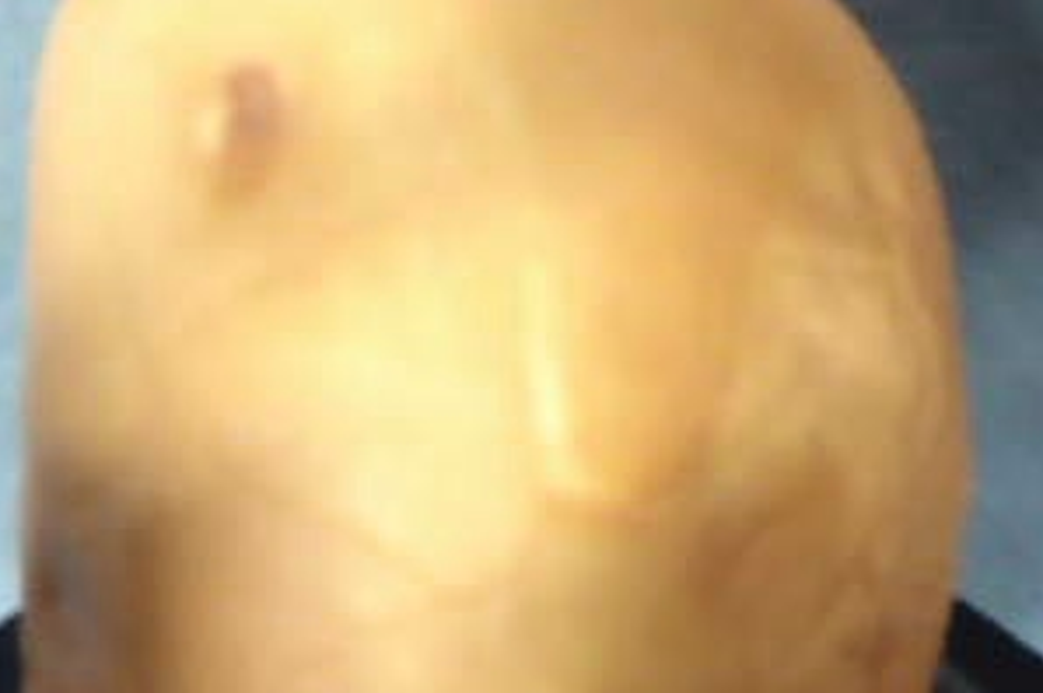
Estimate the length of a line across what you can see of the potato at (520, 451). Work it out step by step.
Actual size ≈ 5.3 cm
Endpoints: (26, 451), (967, 451)
Apparent size = 967 − 26 = 941 px
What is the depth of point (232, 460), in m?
0.074
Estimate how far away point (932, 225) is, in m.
0.090
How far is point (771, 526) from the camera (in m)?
0.077
